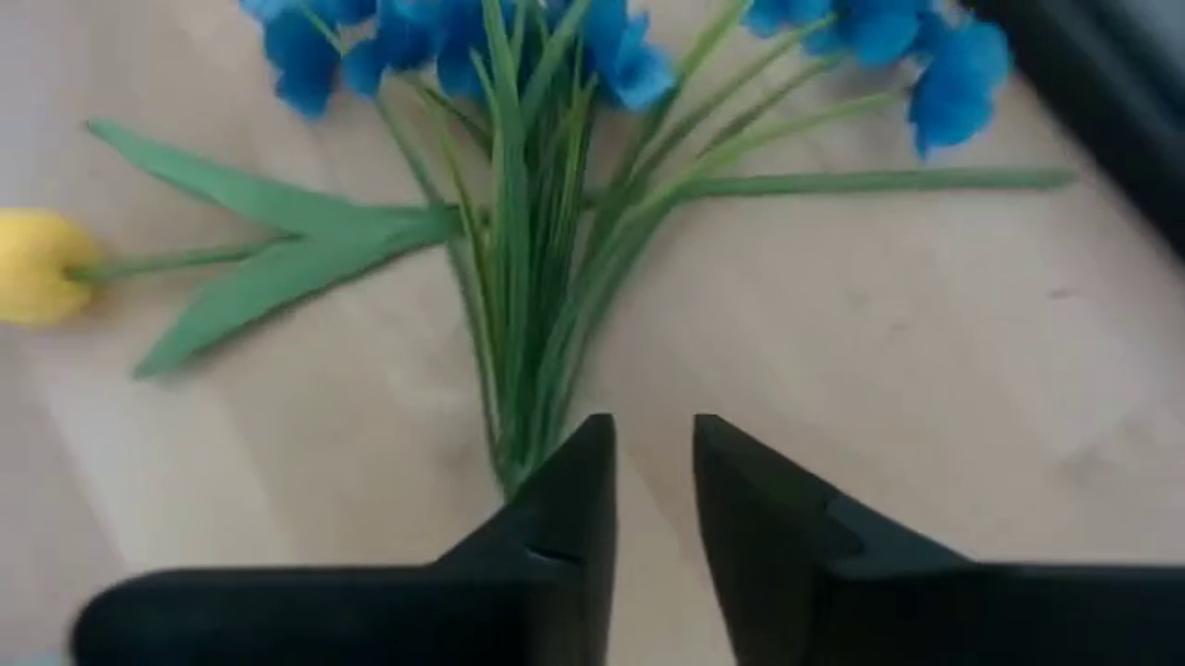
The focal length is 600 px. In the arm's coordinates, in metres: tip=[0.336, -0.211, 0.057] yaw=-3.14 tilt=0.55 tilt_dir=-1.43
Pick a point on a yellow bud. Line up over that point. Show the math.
Yellow bud: at (37, 259)
Going straight down, the gripper lands at: (651, 443)
Error right in the picture ≈ -0.167 m
Error up in the picture ≈ 0.048 m
Picture right, in the arm's axes = (cos(yaw), sin(yaw)) = (cos(-3.14), sin(-3.14)) = (-1.000, -0.002)
Picture up, in the arm's axes = (-sin(yaw), cos(yaw)) = (0.002, -1.000)
Move = error right · picture right + error up · picture up = -0.167 · (-1.000, -0.002) + 0.048 · (0.002, -1.000) = (0.167, -0.048) m
Target = tip + move = (0.336, -0.211) + (0.167, -0.048) = (0.503, -0.259) m
Length of the move = √(0.167² + (-0.048)²) = 0.174 m
Already lined up (within 0.02 m)? 0.174 ≥ 0.02, so no
